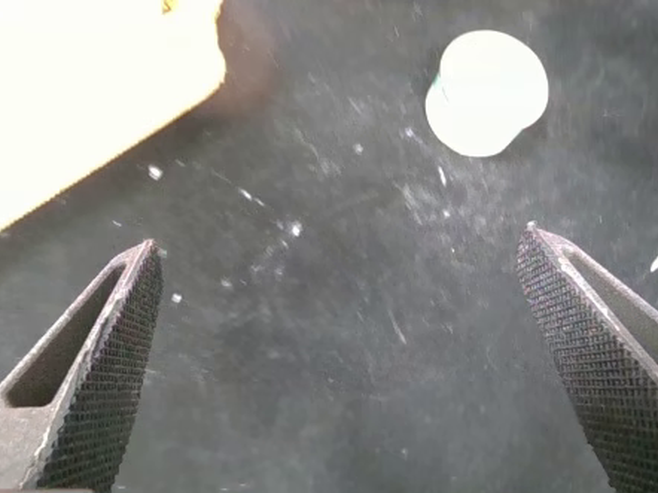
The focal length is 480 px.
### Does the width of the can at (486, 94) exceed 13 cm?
no

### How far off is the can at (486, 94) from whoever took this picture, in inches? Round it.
11 in

